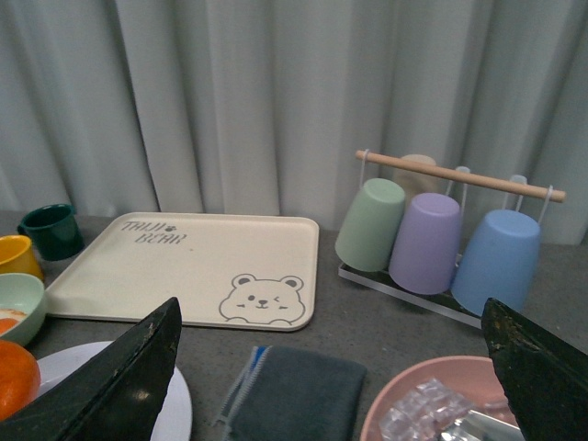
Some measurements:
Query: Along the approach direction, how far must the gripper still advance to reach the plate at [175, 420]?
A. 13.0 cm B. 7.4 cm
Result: A.
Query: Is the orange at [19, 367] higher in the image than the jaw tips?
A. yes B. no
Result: B.
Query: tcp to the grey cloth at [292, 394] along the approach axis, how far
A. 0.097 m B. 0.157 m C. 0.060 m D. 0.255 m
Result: B.
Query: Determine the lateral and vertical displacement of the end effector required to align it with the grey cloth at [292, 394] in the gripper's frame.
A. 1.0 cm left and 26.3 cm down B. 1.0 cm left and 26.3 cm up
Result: A.
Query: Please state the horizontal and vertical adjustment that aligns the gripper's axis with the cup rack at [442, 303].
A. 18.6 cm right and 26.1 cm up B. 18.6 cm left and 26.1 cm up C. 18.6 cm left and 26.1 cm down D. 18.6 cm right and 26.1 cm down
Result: D.
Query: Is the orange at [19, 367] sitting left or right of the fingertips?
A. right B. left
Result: B.
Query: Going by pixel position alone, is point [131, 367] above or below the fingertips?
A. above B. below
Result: B.
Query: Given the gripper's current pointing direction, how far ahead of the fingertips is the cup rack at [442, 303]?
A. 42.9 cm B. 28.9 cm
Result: B.
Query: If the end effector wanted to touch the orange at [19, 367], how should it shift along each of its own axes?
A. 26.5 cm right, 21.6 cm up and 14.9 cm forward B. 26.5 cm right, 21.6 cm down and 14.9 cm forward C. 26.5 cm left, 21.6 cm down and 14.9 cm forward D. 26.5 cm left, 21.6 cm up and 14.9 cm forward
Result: C.
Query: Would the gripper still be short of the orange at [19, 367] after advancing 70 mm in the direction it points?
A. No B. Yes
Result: B.
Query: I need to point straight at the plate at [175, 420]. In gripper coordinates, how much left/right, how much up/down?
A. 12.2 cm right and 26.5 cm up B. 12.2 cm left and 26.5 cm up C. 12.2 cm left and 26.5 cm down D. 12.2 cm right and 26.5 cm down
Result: C.
